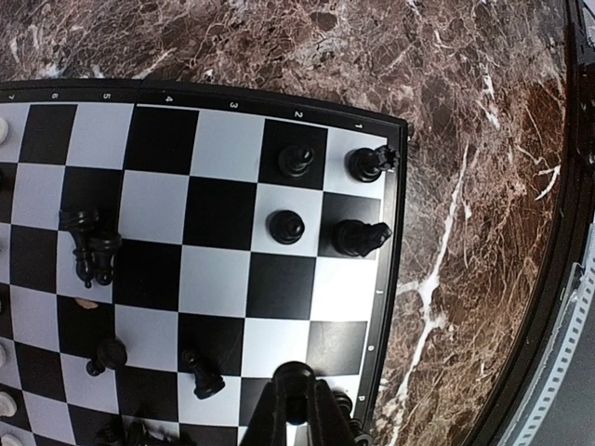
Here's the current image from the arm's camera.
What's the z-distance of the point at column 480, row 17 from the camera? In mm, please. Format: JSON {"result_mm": 197}
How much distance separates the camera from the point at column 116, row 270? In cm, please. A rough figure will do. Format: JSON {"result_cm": 13}
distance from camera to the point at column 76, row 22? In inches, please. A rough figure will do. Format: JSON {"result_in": 5}
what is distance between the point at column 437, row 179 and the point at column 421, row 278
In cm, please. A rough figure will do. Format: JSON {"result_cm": 6}
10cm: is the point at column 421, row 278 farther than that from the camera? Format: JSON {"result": true}
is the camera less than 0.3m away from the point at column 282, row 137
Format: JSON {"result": true}
